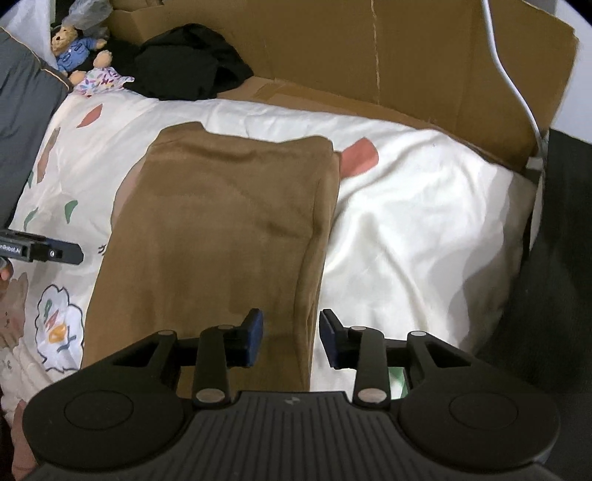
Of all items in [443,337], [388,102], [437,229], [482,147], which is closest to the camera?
[443,337]

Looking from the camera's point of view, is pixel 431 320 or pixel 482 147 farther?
pixel 482 147

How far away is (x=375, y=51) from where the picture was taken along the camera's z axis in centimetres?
27.6

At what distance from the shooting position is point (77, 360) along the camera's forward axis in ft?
0.83

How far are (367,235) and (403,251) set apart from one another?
36mm

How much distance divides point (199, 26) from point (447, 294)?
0.59 m

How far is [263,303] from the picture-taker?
0.22m

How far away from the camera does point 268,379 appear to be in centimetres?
18.9

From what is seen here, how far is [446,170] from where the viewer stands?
25.3 centimetres

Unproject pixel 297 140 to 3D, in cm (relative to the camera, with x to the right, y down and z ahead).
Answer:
(0.2, -12.1, 28.7)

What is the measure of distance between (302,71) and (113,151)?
0.38m

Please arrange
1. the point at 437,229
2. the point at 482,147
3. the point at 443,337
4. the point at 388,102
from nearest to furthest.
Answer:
the point at 443,337 < the point at 437,229 < the point at 482,147 < the point at 388,102

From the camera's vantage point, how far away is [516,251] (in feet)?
0.69

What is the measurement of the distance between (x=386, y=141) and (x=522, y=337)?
9.61 inches

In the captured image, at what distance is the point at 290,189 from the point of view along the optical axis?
263 mm

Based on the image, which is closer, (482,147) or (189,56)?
(482,147)

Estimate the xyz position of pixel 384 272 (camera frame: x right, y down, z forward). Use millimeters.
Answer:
(76, 18, 226)

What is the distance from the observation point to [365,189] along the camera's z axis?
0.26 metres

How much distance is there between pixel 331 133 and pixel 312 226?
151 millimetres

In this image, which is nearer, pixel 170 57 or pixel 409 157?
pixel 409 157

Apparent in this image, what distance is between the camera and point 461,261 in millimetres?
217

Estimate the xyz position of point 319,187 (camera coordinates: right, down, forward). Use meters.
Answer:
(0.022, -0.059, 0.251)

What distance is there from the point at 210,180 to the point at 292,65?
262 mm
